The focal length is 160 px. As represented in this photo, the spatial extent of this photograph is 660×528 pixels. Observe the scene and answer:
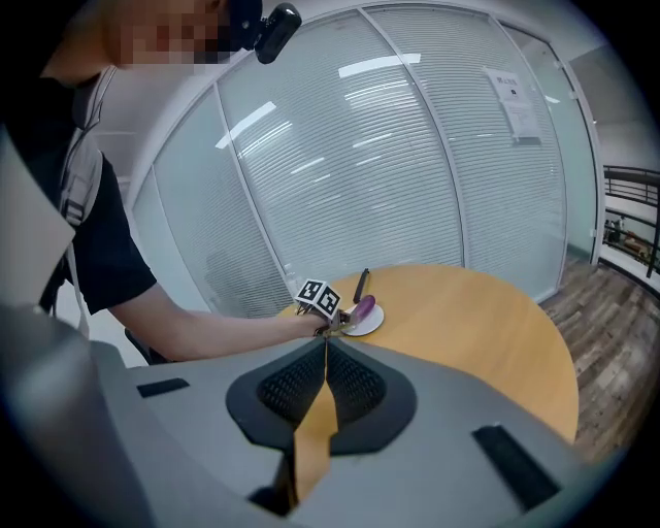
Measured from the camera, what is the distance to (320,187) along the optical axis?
79.1cm

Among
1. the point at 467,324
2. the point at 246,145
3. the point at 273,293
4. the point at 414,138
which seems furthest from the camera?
the point at 273,293

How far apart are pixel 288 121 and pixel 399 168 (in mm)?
665

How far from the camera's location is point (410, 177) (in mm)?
674

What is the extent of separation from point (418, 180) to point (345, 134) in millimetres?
435

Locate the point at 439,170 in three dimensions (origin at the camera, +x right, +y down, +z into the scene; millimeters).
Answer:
(558, -460, 623)

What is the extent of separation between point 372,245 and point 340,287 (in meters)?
0.287

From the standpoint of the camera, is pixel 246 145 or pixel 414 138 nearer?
pixel 414 138

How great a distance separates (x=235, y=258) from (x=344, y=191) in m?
0.934

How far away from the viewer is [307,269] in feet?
3.236

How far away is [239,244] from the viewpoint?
104.8 centimetres

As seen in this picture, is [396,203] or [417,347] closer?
[417,347]

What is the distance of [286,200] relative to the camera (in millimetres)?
858

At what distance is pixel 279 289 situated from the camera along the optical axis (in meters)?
1.109

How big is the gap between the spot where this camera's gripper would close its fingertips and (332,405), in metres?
0.326

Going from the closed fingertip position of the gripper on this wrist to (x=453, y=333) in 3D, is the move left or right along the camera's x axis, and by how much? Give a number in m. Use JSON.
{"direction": "right", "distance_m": 0.329}

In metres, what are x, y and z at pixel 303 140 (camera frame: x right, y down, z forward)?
(-0.136, -0.655, 0.715)

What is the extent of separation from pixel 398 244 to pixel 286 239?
2.171ft

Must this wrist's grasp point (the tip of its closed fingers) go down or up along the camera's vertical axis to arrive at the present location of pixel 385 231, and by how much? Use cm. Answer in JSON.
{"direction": "up", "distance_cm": 21.5}

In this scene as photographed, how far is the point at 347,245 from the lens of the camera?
87.4 centimetres

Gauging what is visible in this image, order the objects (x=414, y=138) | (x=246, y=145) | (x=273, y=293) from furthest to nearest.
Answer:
(x=273, y=293)
(x=246, y=145)
(x=414, y=138)

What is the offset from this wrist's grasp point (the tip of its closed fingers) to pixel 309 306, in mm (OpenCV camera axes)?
(-36, 48, 234)

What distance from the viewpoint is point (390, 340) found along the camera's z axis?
1.301 ft

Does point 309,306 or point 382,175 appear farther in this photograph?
point 382,175

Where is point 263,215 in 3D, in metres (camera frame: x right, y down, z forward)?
(-0.412, -0.296, 0.921)

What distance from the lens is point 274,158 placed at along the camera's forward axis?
0.779 m

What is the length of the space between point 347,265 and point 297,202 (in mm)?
464
